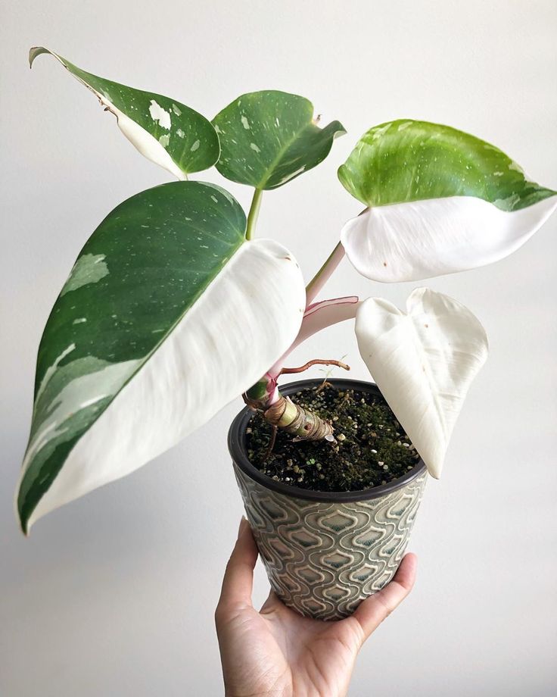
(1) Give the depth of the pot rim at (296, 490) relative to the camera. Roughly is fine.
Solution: 51 centimetres
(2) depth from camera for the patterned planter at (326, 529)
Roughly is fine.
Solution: 52 centimetres
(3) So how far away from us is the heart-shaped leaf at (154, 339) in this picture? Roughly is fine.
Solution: 39 centimetres
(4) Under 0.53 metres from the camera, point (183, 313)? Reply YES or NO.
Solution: YES
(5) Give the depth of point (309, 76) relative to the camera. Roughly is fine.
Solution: 64 centimetres
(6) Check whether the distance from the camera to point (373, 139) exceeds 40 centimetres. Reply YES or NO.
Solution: YES
